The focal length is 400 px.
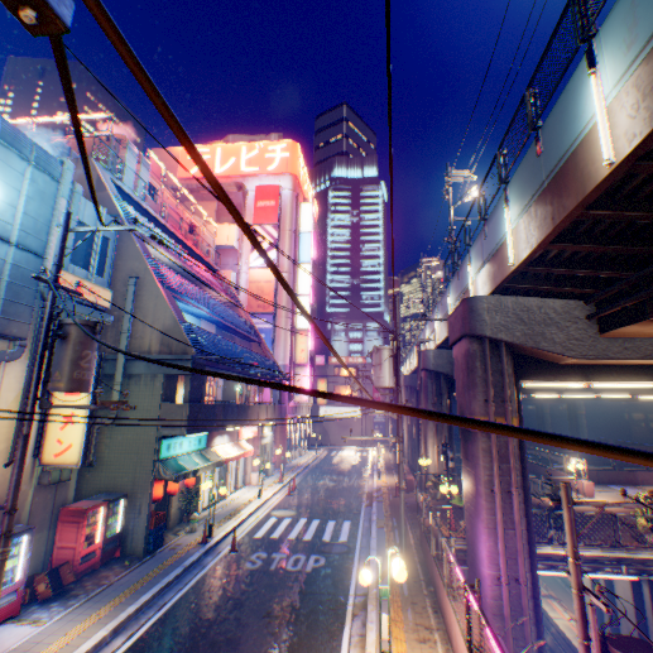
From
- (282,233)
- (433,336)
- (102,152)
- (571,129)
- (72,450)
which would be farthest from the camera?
(282,233)

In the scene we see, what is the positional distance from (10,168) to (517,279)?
1538cm

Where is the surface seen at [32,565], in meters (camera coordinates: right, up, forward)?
(-8.75, -7.04, 12.61)

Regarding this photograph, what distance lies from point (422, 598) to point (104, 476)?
1216 centimetres

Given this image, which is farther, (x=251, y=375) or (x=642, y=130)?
(x=251, y=375)

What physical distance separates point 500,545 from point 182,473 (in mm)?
11663

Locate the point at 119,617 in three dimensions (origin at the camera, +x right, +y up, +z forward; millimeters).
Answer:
(-5358, -7469, 11035)

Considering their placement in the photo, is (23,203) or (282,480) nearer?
(23,203)

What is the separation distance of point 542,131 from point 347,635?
13215mm

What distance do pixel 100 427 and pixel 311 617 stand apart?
34.4 ft

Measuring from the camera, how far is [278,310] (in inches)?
1533

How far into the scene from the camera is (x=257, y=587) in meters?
13.3

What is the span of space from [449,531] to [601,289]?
11.3 m

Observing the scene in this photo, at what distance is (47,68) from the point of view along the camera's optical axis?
194ft

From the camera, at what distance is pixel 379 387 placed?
16540 mm

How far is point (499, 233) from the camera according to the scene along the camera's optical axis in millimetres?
12645

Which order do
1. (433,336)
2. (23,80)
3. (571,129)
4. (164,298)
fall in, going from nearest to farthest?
1. (571,129)
2. (164,298)
3. (433,336)
4. (23,80)

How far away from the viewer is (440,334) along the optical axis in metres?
25.2

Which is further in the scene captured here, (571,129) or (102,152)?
(102,152)

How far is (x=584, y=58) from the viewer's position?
723 centimetres

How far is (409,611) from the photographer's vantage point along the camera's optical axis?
37.6 feet

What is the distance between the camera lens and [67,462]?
12.3m

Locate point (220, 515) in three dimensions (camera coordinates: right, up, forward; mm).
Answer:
(-5242, -9288, 20718)
